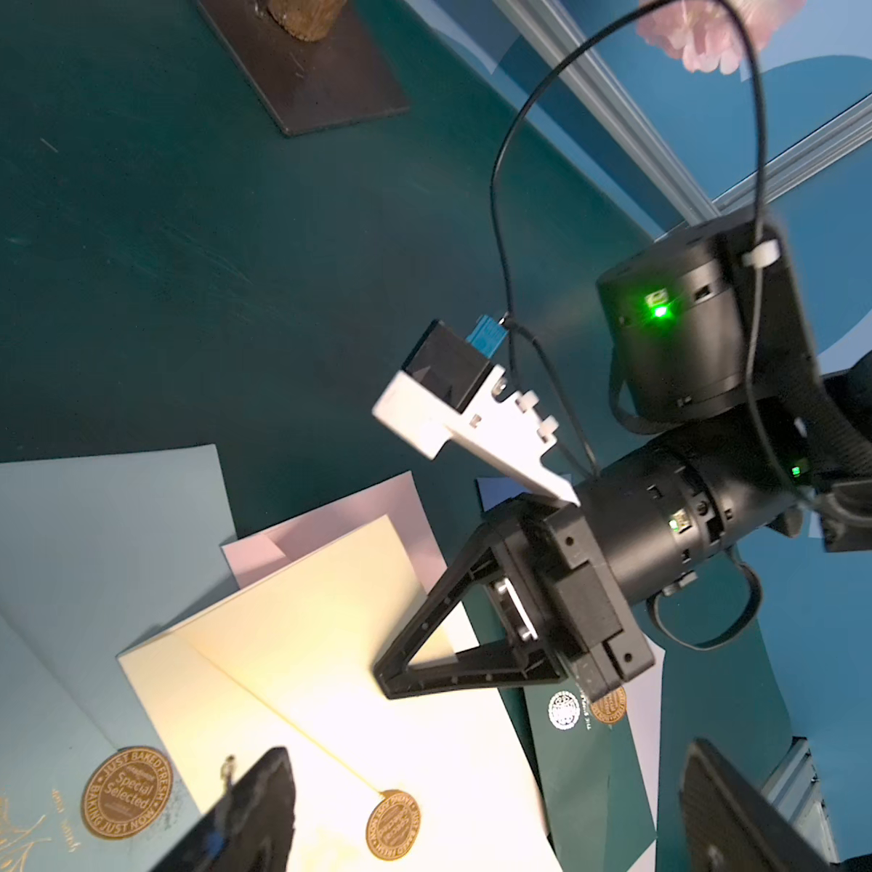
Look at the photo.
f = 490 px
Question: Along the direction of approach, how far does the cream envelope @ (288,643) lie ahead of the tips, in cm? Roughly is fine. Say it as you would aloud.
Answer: Nine centimetres.

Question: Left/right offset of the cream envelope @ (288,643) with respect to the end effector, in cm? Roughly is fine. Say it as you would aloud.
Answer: Left nine centimetres.

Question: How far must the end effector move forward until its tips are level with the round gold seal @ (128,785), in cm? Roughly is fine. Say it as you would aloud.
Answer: Four centimetres.

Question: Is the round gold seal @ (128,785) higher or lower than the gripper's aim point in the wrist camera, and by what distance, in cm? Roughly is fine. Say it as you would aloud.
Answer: Down seven centimetres.

